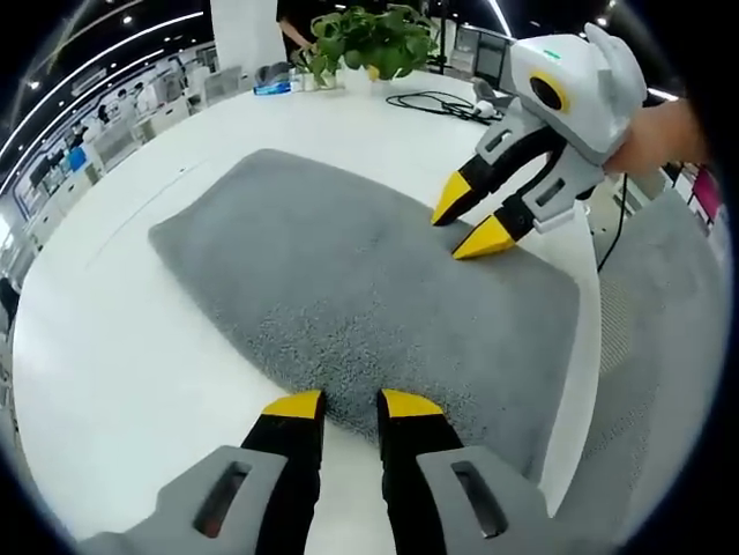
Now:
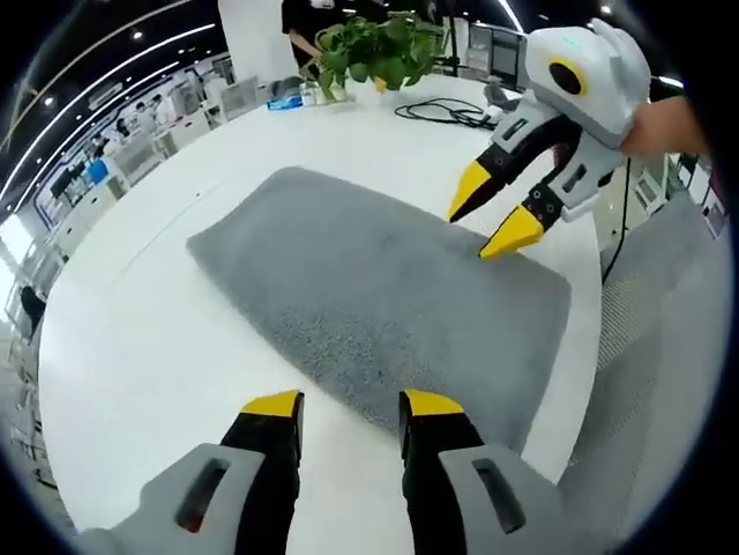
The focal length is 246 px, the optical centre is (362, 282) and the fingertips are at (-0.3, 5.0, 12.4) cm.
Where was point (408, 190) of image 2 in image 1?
[400, 177]
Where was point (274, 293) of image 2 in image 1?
[246, 288]
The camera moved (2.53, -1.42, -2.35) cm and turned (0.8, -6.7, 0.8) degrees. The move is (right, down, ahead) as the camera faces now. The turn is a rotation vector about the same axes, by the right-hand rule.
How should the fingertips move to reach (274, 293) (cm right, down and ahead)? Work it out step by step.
In image 1: (246, 288)
Lens distortion: small
Without the rotation = (246, 288) rotated by (-0.8, 6.7, -0.8) degrees = (280, 292)
Shift in x = 280 - 274 = 6 px, too small to triangulate
Depth by eye ≈ 20.8 cm
Right of the camera ≈ -7.8 cm
Down from the camera ≈ 1.0 cm
From the fingertips = (right, down, depth) - fingertips = (-7.8, 1.0, 20.8) - (-0.3, 5.0, 12.4) = (-7.5, -4.0, 8.4) cm
Would the fingertips close on that exact spot? no
